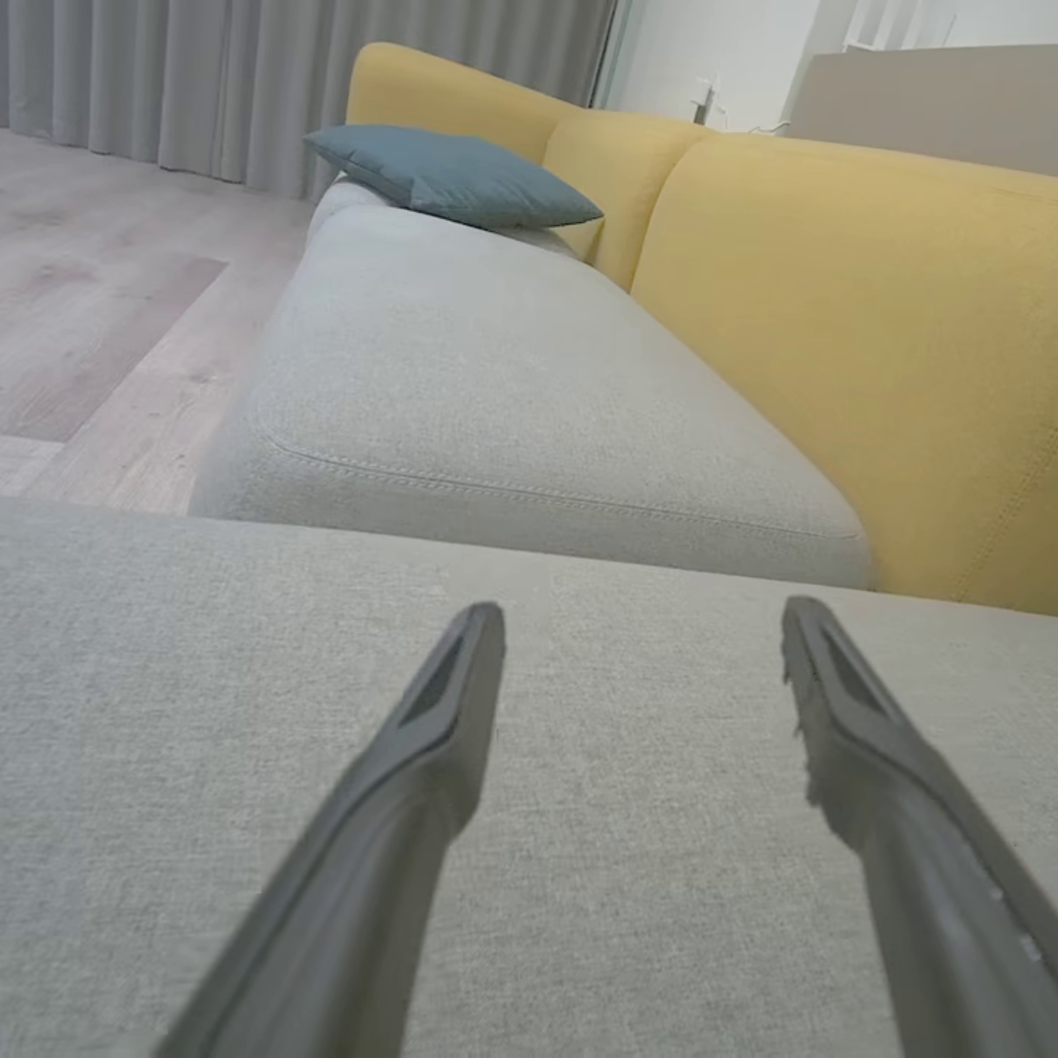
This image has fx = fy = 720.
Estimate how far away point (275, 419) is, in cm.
49.6
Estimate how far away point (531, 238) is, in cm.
156.1
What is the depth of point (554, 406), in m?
0.600
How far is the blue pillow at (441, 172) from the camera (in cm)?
155.1
